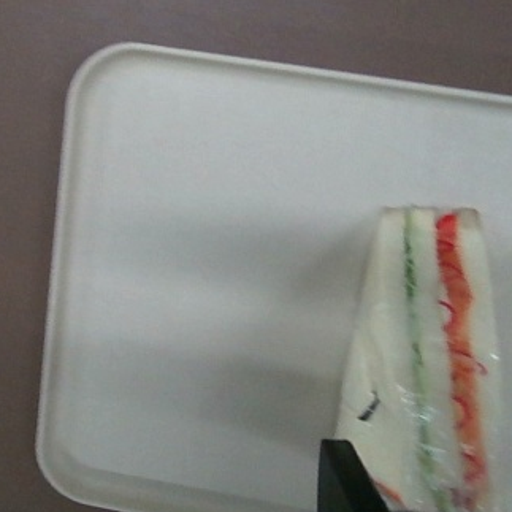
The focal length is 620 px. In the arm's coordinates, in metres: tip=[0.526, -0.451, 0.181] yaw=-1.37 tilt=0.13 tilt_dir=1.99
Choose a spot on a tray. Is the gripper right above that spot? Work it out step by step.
Tray: pixel (186, 275)
Where the gripper would land: (205, 281)
Error right in the image ≈ -0.011 m
Error up in the image ≈ 0.003 m
Image right, in the arm's axes = (cos(yaw), sin(yaw)) = (cos(-1.37), sin(-1.37)) = (0.199, -0.980)
Image up, in the arm's axes = (-sin(yaw), cos(yaw)) = (0.980, 0.199)
Move = error right × image right + error up × image up = -0.011 × (0.199, -0.980) + 0.003 × (0.980, 0.199) = (0.001, 0.011) m
Target = tip + move = (0.526, -0.451) + (0.001, 0.011) = (0.527, -0.440) m
Distance to move = √(0.001² + 0.011²) = 0.011 m
Lined up (within 0.02 m)? 0.011 < 0.02, so yes
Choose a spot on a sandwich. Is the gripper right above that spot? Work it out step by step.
Sandwich: pixel (433, 362)
Where the gripper would land: (205, 281)
Error right in the image ≈ 0.120 m
Error up in the image ≈ -0.038 m
Image right, in the arm's axes = (cos(yaw), sin(yaw)) = (cos(-1.37), sin(-1.37)) = (0.199, -0.980)
Image up, in the arm's axes = (-sin(yaw), cos(yaw)) = (0.980, 0.199)
Move = error right × image right + error up × image up = 0.120 × (0.199, -0.980) + (-0.038) × (0.980, 0.199) = (-0.013, -0.125) m
Target = tip + move = (0.526, -0.451) + (-0.013, -0.125) = (0.513, -0.576) m
Distance to move = √((-0.013)² + (-0.125)²) = 0.126 m
Lined up (within 0.02 m)? 0.126 ≥ 0.02, so no
